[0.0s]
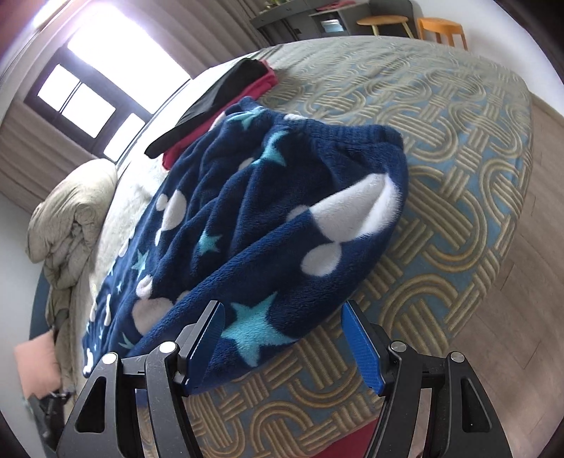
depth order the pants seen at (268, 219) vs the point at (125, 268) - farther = point at (125, 268)
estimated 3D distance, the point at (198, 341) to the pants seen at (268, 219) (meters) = 0.107
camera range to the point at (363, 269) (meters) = 0.119
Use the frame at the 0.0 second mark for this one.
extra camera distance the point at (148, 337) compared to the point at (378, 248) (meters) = 0.063
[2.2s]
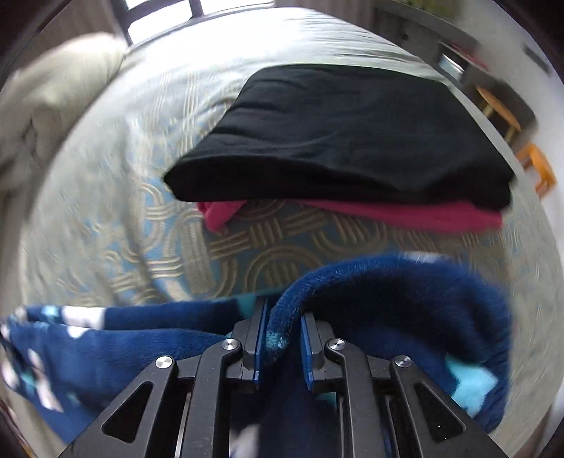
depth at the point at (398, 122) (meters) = 0.143
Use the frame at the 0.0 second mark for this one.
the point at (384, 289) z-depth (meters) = 0.124
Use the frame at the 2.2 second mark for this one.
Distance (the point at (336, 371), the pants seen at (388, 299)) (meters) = 0.054
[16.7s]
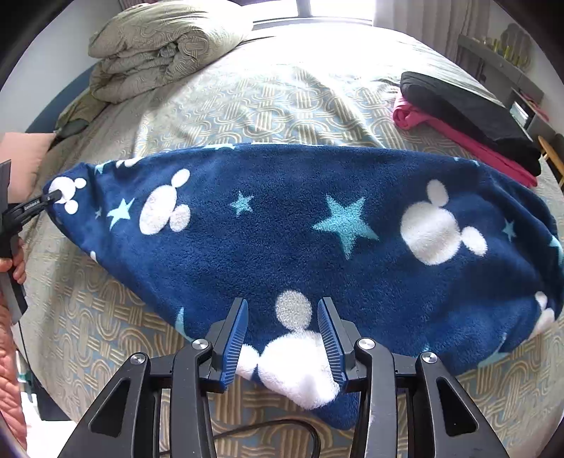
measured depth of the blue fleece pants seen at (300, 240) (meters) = 0.179
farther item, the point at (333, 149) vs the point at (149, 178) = point at (149, 178)
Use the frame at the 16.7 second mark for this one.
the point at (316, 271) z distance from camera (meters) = 0.167
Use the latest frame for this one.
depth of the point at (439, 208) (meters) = 0.165
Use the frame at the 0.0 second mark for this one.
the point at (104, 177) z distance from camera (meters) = 0.805
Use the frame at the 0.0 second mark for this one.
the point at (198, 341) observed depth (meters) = 0.078
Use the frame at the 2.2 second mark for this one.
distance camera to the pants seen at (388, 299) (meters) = 0.102
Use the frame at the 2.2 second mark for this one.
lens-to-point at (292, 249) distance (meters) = 0.155
